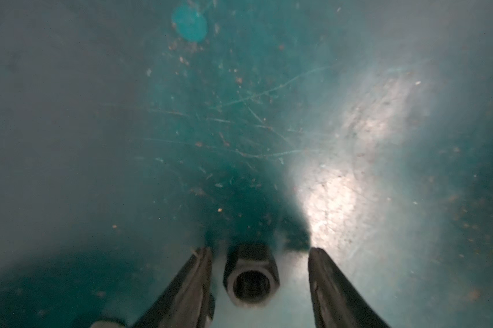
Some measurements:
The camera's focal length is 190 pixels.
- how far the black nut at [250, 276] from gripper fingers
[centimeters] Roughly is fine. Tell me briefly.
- The Euclidean distance from the gripper fingertips to the black nut at [250, 276] is 1 centimetre.
